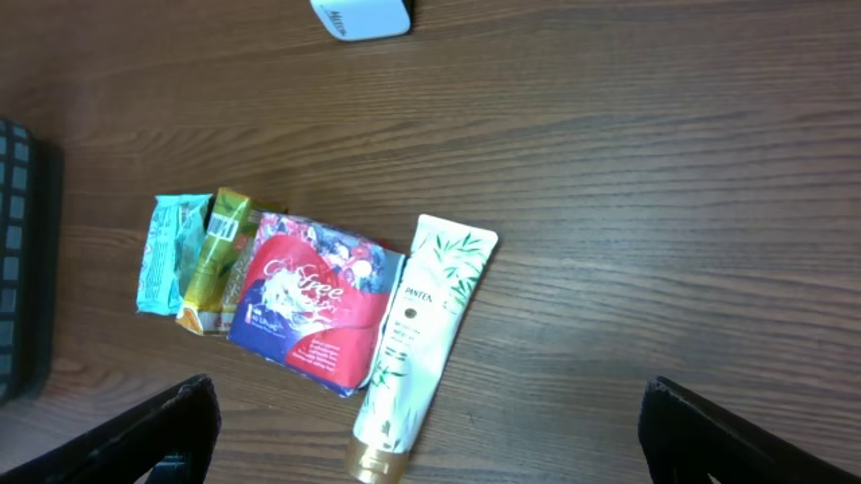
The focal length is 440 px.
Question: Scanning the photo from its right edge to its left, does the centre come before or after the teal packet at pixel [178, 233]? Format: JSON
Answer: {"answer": "before"}

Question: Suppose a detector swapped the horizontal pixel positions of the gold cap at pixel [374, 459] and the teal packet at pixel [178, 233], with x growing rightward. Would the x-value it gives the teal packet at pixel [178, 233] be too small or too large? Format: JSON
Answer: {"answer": "too large"}

